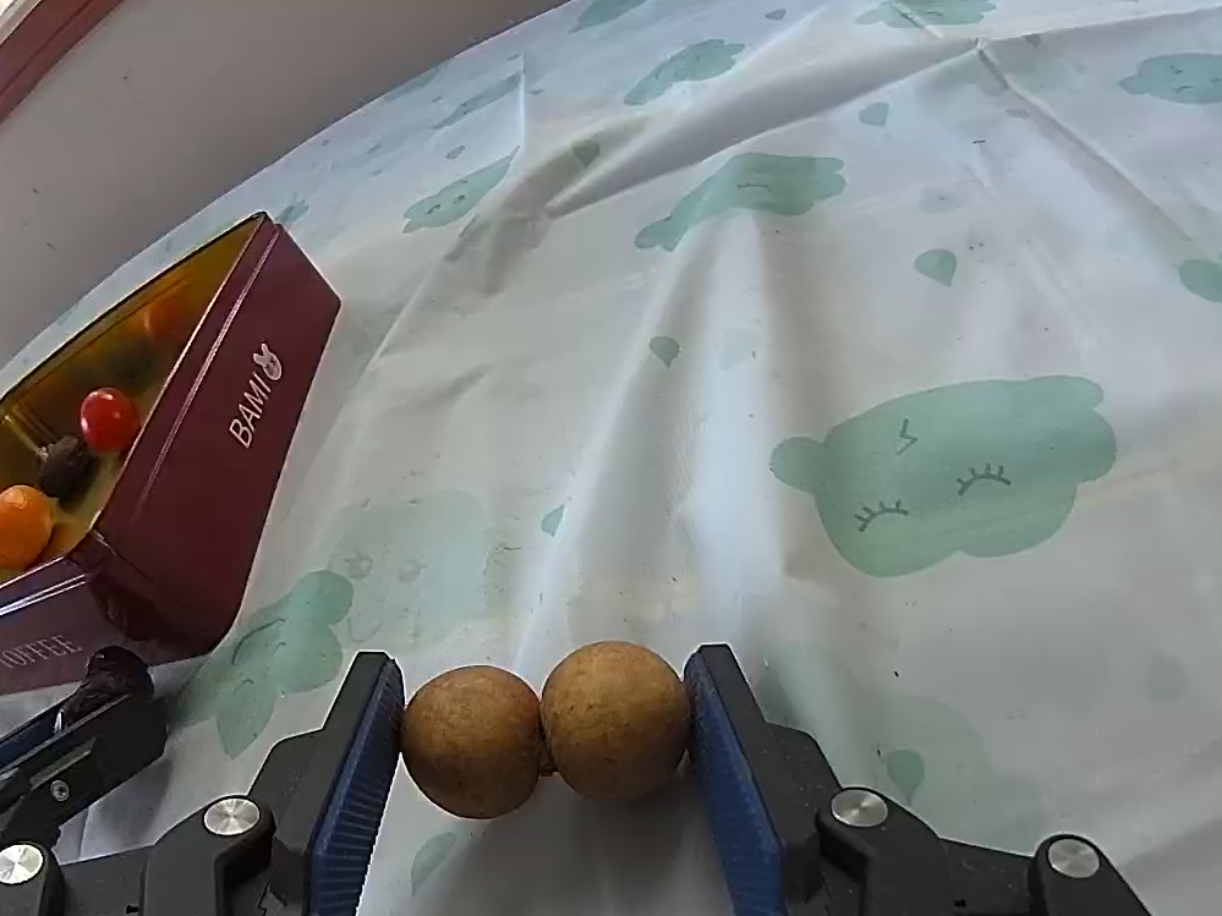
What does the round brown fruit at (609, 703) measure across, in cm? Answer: 2.1 centimeters
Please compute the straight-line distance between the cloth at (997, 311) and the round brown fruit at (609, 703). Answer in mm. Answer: ~123 millimeters
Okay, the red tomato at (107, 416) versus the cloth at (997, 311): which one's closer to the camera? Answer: The closer one is the cloth.
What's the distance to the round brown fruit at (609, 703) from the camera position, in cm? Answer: 10.3 centimeters or so.
